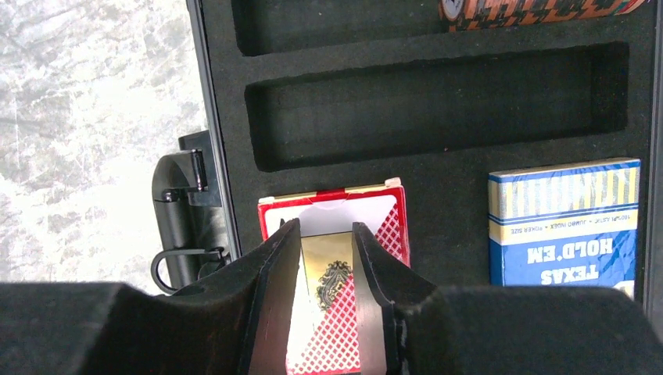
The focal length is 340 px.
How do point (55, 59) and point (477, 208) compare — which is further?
point (55, 59)

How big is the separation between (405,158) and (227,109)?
8.3cm

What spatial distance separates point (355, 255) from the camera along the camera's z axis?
0.115m

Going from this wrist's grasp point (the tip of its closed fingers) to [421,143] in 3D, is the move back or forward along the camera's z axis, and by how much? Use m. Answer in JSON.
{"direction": "forward", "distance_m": 0.027}

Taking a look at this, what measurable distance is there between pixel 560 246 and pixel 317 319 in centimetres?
11.8

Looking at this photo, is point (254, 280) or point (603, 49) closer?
point (254, 280)

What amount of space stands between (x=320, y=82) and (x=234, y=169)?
0.061m

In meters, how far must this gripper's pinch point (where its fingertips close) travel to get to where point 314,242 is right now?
0.010

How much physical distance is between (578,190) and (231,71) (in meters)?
0.163

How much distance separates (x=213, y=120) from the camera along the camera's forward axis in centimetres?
15.1

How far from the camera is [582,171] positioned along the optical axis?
0.489 feet

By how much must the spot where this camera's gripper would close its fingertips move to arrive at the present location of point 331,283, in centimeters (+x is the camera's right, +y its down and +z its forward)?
(0.3, 2.7, 0.8)

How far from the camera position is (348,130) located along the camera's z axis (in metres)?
0.175

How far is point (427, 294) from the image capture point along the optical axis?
7.3 cm

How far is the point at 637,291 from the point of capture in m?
0.164

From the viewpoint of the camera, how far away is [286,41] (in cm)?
16.8

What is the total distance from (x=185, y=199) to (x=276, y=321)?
12.3 cm

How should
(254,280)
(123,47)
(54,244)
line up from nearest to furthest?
(254,280)
(123,47)
(54,244)

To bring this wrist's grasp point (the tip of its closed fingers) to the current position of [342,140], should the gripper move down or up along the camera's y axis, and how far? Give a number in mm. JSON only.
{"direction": "up", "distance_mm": 42}

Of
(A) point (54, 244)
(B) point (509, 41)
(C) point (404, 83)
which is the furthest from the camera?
(A) point (54, 244)

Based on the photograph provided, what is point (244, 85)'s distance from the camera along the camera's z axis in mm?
150

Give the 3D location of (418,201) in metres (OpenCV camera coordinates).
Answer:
(0.038, 0.008, 0.159)

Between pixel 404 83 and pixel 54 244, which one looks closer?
pixel 404 83

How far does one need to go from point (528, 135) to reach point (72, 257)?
28.6cm

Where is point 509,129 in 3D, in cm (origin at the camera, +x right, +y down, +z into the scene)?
(8.9, -2.9, 17.6)

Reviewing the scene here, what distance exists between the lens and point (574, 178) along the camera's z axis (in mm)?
150

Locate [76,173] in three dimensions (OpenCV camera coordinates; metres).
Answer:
(-0.163, -0.008, 0.209)
